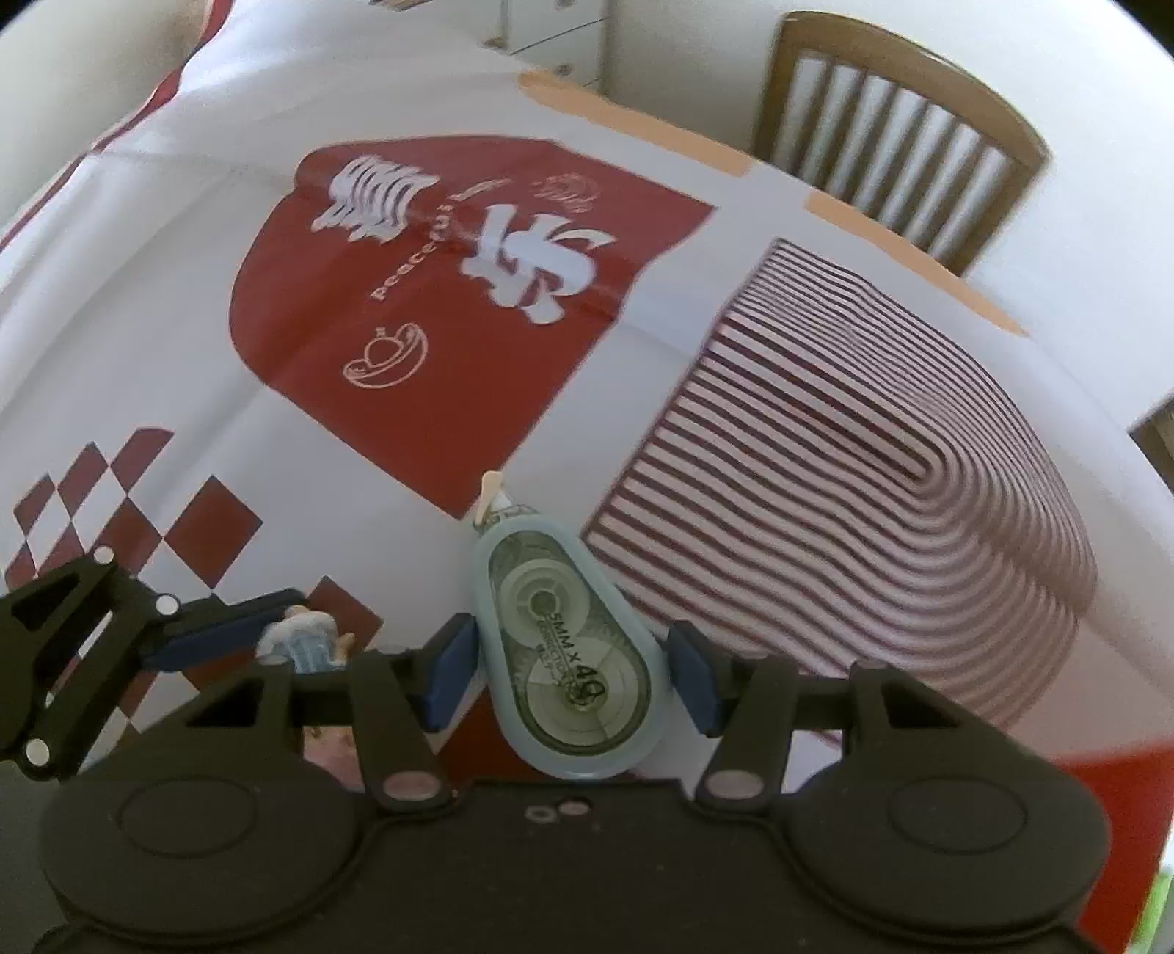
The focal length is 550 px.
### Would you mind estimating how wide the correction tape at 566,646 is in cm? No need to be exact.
4

